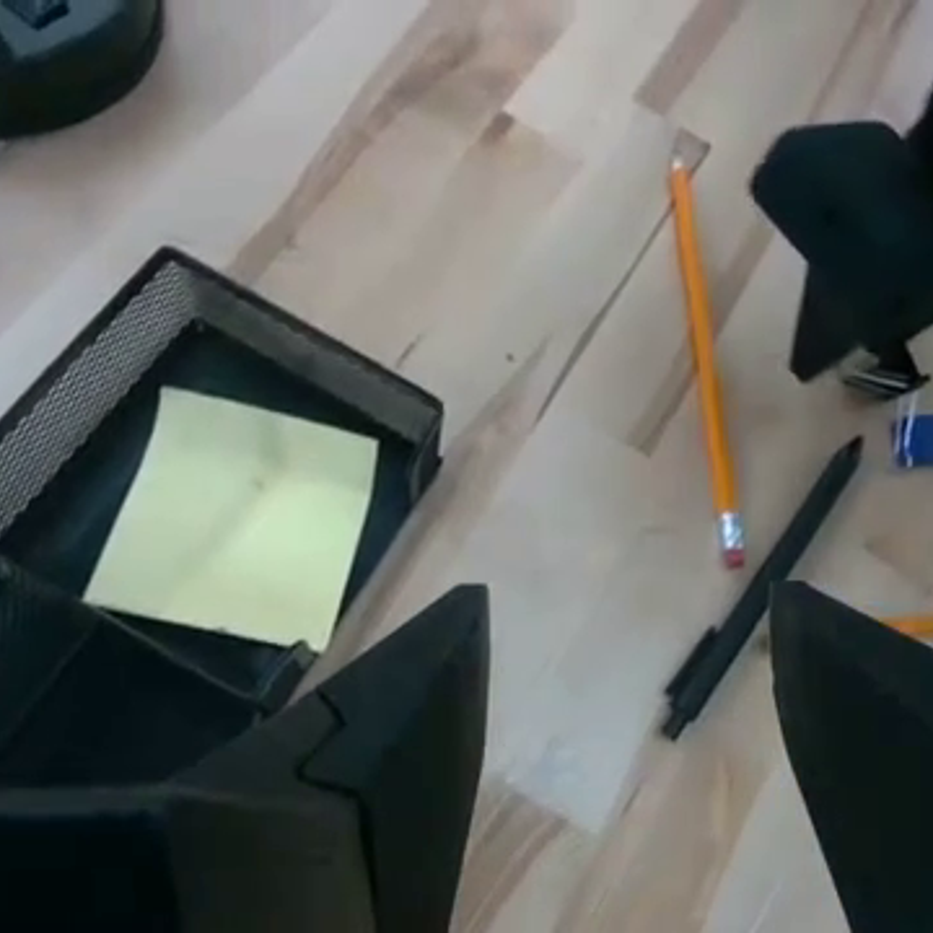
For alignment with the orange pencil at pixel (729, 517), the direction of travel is right.
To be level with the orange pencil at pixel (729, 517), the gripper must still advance 19.2 cm.
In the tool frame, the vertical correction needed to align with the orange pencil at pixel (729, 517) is 6.7 cm down.
